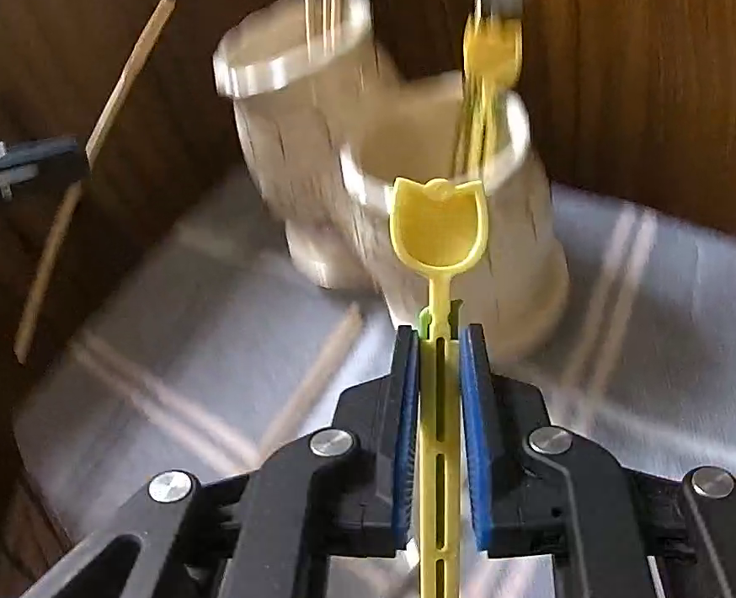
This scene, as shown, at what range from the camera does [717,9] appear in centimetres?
22.7

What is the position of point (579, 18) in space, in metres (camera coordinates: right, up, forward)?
(0.154, 0.205, 0.319)

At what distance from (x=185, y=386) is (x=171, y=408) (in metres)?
0.018

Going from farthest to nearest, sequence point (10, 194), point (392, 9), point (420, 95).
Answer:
point (392, 9) → point (420, 95) → point (10, 194)

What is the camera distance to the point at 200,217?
0.414 metres

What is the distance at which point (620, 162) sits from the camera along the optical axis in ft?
1.285

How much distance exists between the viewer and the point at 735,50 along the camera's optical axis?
237mm

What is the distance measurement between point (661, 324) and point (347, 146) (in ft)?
0.608

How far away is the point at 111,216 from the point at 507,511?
0.502 metres

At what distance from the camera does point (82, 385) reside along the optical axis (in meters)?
0.341

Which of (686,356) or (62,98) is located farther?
(62,98)

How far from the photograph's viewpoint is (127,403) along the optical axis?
32.0 cm

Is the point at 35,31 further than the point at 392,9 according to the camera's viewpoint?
No

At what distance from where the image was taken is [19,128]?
1.202 ft

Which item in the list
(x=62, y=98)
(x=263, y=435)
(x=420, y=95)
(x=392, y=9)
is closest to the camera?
(x=420, y=95)

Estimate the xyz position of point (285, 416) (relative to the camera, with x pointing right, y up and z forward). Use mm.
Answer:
(-47, -66, 285)

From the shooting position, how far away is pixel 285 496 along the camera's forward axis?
7.0 centimetres

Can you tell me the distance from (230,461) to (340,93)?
203 millimetres

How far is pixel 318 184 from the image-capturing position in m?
0.237

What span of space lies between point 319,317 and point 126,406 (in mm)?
148

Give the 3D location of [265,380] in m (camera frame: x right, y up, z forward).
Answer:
(-0.061, -0.049, 0.303)

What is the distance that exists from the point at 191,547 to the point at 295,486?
0.019m

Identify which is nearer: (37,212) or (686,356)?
(686,356)
